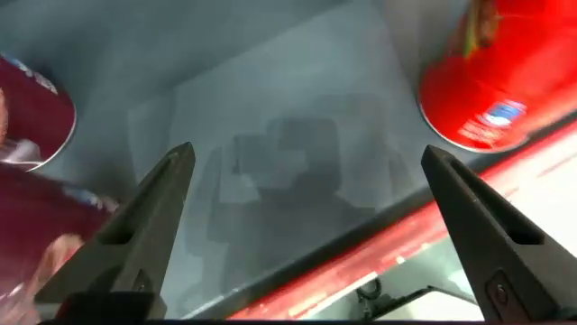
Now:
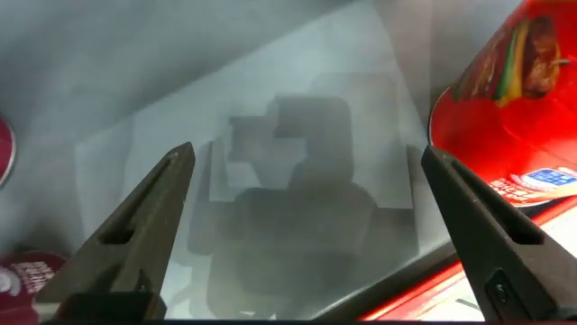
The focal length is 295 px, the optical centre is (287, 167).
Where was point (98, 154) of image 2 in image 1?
[147, 118]
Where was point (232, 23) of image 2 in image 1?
[256, 14]
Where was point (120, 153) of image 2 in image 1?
[166, 117]
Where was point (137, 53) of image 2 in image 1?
[177, 38]
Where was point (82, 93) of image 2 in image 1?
[131, 70]
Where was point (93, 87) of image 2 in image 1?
[140, 65]
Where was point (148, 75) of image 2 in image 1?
[187, 55]
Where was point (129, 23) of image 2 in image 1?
[169, 14]
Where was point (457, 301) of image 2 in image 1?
hidden
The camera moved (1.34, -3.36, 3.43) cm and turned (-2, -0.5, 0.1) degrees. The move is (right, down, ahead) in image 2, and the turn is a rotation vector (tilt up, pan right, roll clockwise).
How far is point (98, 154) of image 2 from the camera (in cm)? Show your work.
Match in image 1: (147, 118)
Lens distortion: small
Corrected for the turn = (147, 118) rotated by (2, 0.5, -0.1) degrees = (149, 108)
Parallax in x = 149 − 98 = 51 px
Pixels from centre = 149 − 287 = -138 px
Depth = (focal length × move right − pixels from centre × move ahead) / parallax = (295 × 1.34 − (-138) × 3.43) / 51 = (395.3 − (-473.34)) / 51 = 868.64 / 51 = 17.0 cm
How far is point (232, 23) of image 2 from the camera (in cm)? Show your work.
Match in image 1: (256, 14)
Lens distortion: small
Corrected for the turn = (256, 14) rotated by (2, 0.5, -0.1) degrees = (258, 1)
Parallax in x = 258 − 232 = 26 px
Pixels from centre = 258 − 287 = -29 px
Depth = (focal length × move right − pixels from centre × move ahead) / parallax = (295 × 1.34 − (-29) × 3.43) / 26 = (395.3 − (-99.47)) / 26 = 494.77 / 26 = 19.0 cm
